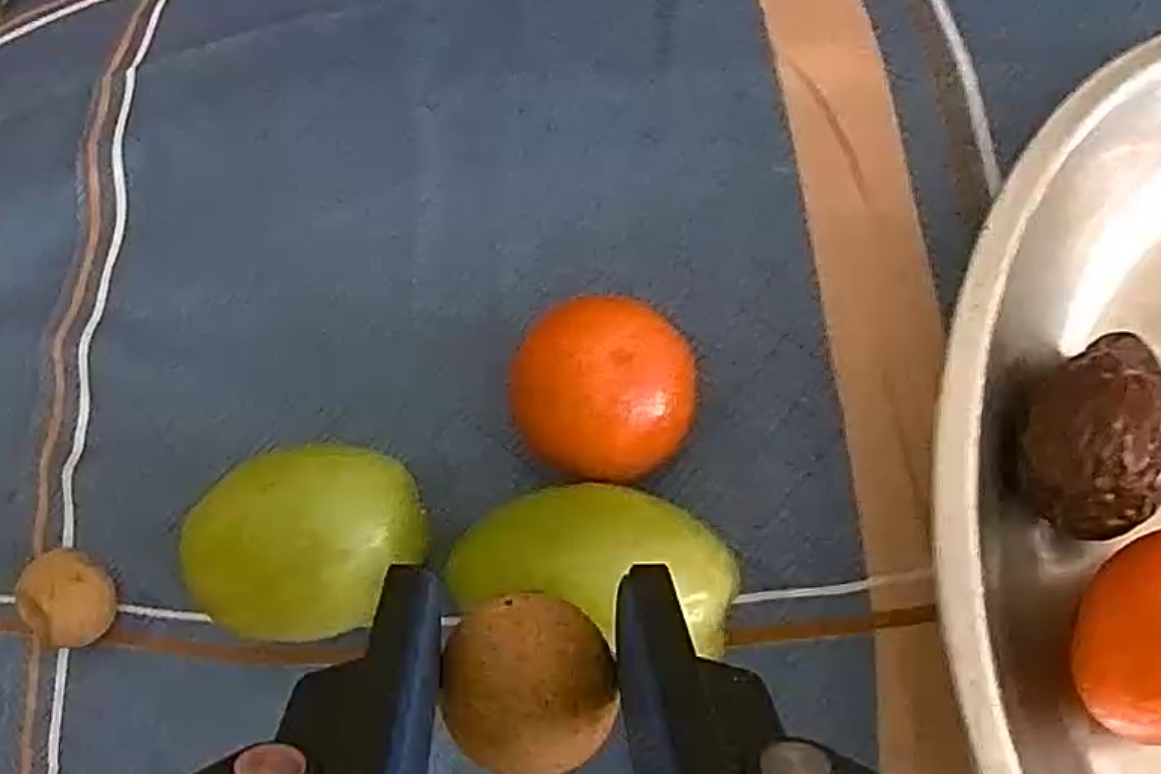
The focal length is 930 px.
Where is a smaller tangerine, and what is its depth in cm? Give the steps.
Location: (600, 384)
Endpoints: (508, 377), (696, 397)
Apparent size = sqrt((696 - 508)**2 + (397 - 377)**2) = 189 px
Actual size ~ 3.6 cm
Distance from the camera = focal length * actual size / apparent size = 930 * 3.6 / 189 = 17.7 cm
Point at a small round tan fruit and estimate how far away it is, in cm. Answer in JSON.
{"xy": [524, 670], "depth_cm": 11.5}
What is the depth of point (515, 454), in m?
0.193
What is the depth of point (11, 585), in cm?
21.5
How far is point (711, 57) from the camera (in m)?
0.214
